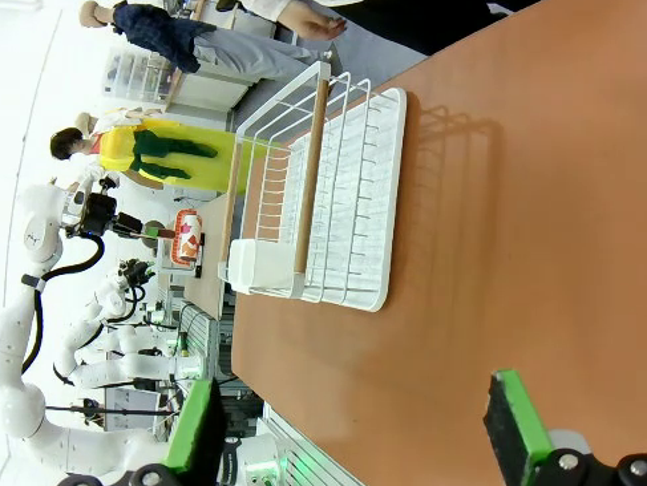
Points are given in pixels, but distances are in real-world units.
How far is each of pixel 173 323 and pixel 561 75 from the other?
3.282 meters

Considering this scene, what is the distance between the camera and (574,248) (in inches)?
14.84

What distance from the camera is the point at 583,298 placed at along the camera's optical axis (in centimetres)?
36.0

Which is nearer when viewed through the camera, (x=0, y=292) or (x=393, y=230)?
(x=393, y=230)

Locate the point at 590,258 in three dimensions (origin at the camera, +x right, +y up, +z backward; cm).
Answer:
(22.3, -1.0, -36.0)

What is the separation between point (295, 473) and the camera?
1046 mm

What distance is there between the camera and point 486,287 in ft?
1.550

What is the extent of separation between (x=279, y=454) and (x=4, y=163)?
376.1 centimetres

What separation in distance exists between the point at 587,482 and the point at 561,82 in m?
0.413

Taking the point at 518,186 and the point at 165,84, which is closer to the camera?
the point at 518,186

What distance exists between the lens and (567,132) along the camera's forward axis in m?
0.396

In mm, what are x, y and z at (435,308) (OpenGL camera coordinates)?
(129, -76, -544)

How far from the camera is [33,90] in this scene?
3.612 meters

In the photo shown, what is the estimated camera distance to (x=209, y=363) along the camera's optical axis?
254.4cm

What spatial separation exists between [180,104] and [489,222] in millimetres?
4564

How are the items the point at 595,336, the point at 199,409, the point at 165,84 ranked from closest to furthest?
the point at 199,409, the point at 595,336, the point at 165,84

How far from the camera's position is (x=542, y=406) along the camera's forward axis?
38.0cm
